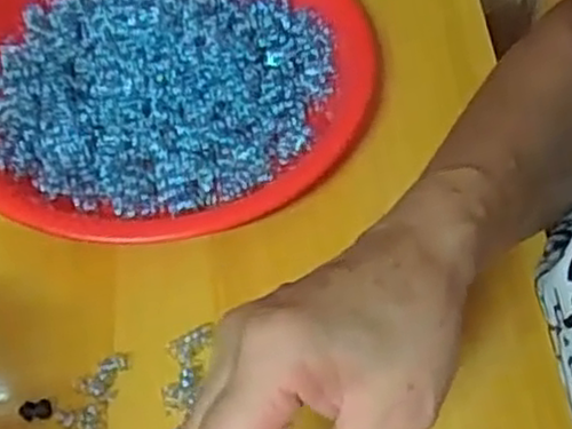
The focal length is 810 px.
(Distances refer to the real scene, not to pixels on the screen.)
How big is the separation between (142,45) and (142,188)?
8.9cm

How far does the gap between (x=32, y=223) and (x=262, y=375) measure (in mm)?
209

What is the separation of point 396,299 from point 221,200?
18.4 centimetres

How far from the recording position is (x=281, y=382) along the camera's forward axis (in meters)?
0.232

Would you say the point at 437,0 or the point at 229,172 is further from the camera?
the point at 437,0

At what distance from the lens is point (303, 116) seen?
449 millimetres

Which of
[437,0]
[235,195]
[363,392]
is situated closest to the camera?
[363,392]

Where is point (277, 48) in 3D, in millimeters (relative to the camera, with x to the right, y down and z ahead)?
(-4, -92, 468)

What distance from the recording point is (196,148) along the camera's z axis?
43.1 centimetres

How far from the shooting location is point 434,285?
0.839 ft

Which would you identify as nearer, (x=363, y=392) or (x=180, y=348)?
(x=363, y=392)

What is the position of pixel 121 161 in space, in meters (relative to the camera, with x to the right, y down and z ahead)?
(-0.082, -0.026, 0.428)

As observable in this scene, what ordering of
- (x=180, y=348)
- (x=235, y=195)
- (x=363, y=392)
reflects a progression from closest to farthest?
(x=363, y=392), (x=180, y=348), (x=235, y=195)

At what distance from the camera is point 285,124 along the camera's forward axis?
0.445m

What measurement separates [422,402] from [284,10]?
305mm

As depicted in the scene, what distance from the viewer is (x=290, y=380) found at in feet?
0.761

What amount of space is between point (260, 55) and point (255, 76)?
0.016 metres

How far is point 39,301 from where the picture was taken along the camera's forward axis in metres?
0.405

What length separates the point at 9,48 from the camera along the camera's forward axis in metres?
0.477

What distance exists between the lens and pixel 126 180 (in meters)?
0.423

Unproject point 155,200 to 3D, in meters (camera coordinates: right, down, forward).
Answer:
(-0.065, -0.006, 0.417)

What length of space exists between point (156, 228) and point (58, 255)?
53 mm

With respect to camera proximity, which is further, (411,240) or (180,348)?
(180,348)
